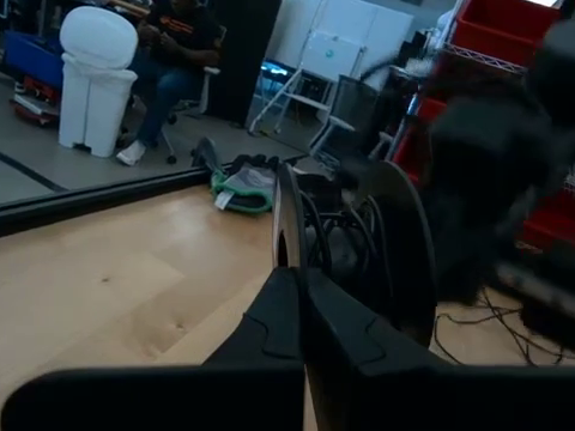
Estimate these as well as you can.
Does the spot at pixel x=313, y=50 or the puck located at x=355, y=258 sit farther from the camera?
The spot at pixel x=313, y=50
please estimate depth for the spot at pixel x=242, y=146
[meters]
Approximately 3.74 metres
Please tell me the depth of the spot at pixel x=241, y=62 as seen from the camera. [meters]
Approximately 4.08 metres
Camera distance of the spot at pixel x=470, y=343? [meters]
Approximately 0.40 metres
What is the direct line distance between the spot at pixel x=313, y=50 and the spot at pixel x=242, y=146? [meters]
Approximately 1.80 metres
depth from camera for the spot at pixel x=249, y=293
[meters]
Approximately 0.34 metres
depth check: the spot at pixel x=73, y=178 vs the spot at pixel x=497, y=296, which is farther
The spot at pixel x=73, y=178
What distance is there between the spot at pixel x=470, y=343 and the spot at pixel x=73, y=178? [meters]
Approximately 2.30 metres
